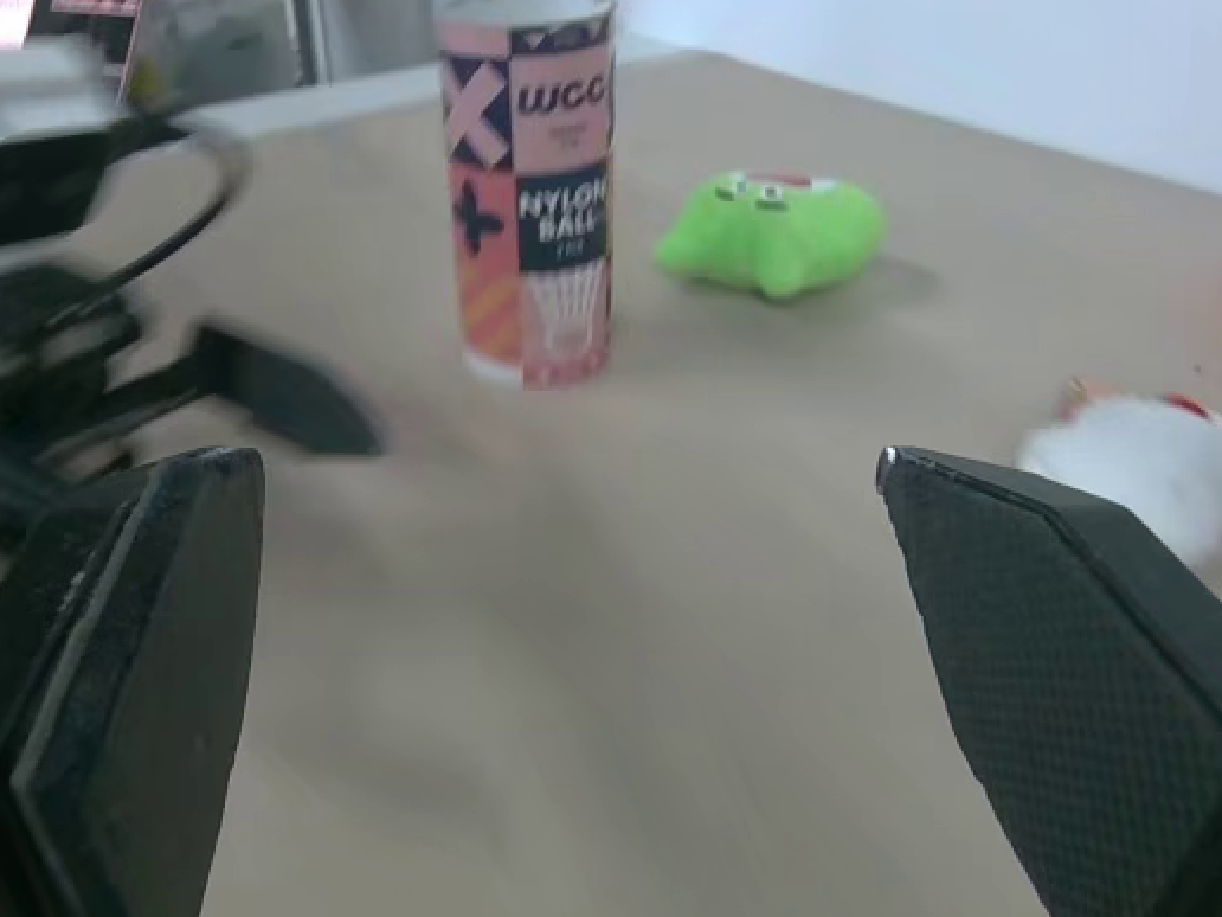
### Judging by the image, how wide do you think the green toy is?
A) 2.2 inches
B) 3.5 inches
A

### I'm curious how long the green toy is.
A) 3.5 inches
B) 7.7 inches
A

